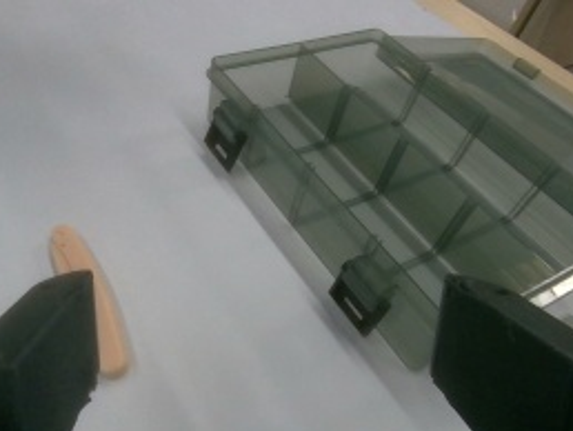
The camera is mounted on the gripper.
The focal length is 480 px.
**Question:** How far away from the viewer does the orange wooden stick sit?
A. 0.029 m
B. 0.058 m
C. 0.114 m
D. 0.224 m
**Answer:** D. 0.224 m

